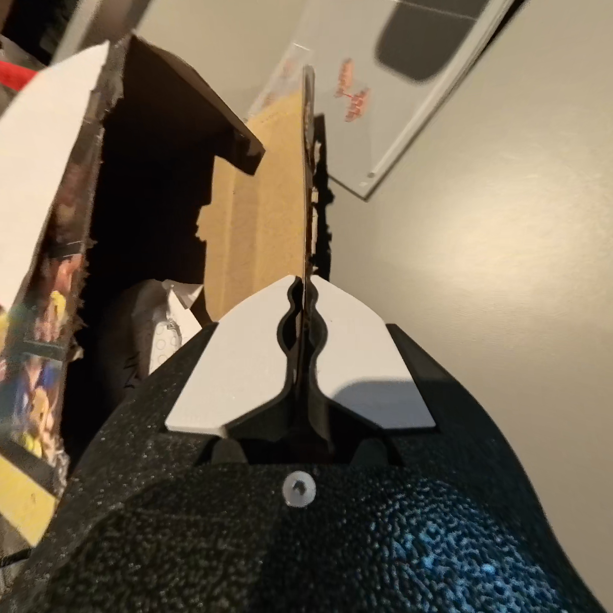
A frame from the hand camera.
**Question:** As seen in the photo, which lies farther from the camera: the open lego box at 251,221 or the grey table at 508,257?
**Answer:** The open lego box.

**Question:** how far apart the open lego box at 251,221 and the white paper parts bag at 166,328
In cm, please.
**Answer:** Roughly 8.4 centimetres.

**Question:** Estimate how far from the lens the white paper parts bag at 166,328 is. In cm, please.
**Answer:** Roughly 16.9 centimetres.

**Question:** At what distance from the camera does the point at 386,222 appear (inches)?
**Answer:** Roughly 6.0 inches.

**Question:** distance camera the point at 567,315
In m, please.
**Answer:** Roughly 0.114 metres.

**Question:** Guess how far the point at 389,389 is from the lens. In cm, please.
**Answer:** Roughly 7.3 centimetres.

